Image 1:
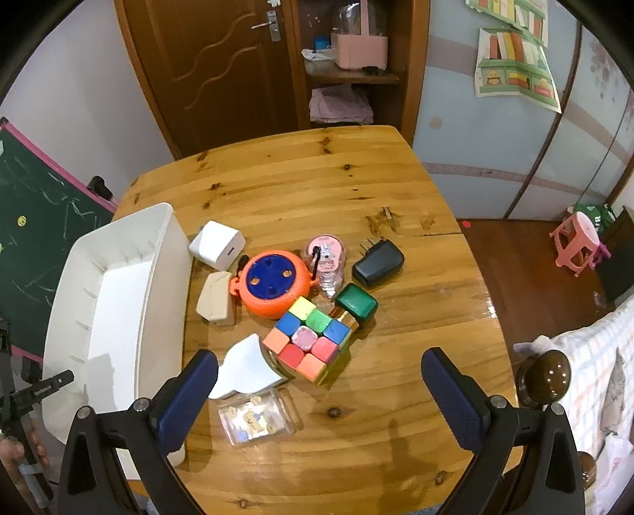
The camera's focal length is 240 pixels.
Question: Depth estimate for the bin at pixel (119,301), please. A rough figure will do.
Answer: Its depth is about 285 mm.

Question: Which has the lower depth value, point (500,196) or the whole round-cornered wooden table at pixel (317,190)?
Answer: It looks like the whole round-cornered wooden table at pixel (317,190) is nearer.

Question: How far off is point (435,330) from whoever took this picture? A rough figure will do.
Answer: Approximately 242 mm.

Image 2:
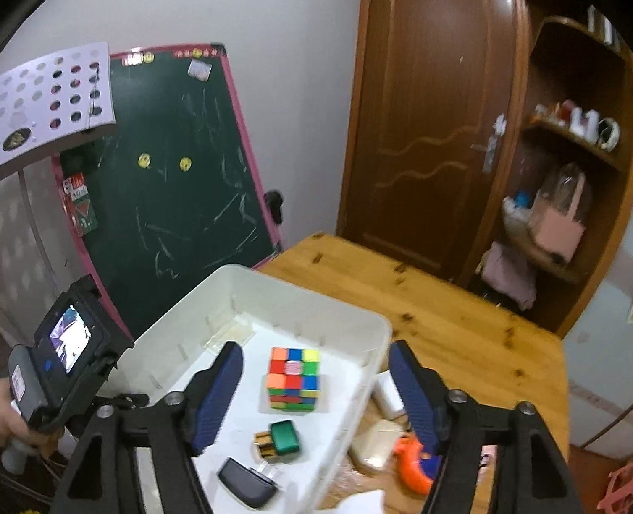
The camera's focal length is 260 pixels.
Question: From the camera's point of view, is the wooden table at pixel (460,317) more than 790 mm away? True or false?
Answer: False

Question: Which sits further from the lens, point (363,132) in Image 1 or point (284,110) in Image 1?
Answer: Point (284,110) in Image 1.

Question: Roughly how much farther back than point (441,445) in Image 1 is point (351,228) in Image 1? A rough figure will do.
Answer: 133 mm more distance.

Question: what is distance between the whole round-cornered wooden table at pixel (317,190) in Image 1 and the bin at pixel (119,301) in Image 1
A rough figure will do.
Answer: Looks like 361 mm.

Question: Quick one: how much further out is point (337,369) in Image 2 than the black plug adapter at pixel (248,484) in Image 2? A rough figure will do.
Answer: 153 mm.

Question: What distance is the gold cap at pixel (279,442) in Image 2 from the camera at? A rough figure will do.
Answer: The camera is 199 mm from the gold cap at pixel (279,442) in Image 2.

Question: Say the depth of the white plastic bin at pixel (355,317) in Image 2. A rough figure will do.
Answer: The white plastic bin at pixel (355,317) in Image 2 sits about 306 mm away.

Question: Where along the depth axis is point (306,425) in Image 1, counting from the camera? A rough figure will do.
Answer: Roughly 207 mm.

